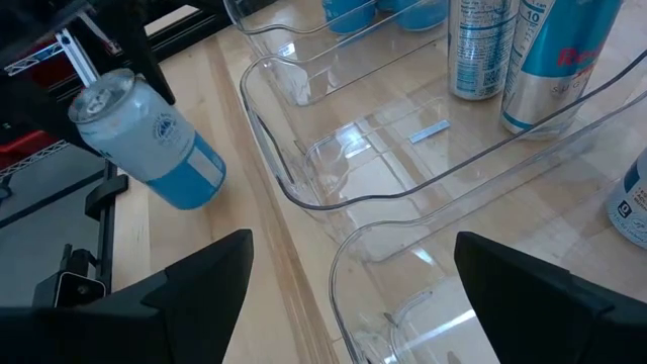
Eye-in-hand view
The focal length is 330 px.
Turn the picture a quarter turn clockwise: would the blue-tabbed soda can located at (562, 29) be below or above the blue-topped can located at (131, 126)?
below
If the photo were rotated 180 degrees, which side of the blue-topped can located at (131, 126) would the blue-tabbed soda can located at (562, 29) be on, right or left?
left
